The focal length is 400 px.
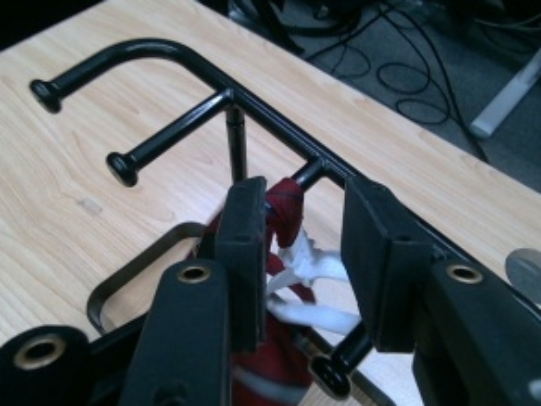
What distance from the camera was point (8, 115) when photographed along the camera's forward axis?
38.0 cm

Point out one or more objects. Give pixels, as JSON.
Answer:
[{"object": "black peg rack", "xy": [186, 114]}]

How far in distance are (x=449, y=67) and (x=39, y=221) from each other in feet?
4.893

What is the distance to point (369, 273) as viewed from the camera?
0.278 feet

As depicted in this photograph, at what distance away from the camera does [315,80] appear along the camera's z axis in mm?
431

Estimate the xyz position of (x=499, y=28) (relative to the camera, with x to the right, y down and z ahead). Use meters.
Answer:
(0.918, -0.698, 1.589)

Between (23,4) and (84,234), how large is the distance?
501mm

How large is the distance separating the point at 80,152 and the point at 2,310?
0.475ft

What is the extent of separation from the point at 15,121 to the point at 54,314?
0.662 ft

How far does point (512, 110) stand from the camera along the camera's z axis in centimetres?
135.2

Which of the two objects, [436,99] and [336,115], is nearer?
[336,115]

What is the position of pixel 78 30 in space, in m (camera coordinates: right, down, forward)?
(-0.218, -0.197, 0.453)

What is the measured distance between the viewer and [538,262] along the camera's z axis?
32.9cm

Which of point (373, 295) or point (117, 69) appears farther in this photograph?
point (117, 69)

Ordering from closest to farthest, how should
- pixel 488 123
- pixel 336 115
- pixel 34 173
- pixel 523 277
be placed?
pixel 523 277
pixel 34 173
pixel 336 115
pixel 488 123

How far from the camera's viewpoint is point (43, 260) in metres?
0.304

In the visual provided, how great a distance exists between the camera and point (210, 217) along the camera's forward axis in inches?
13.08

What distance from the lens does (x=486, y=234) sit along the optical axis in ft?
1.114
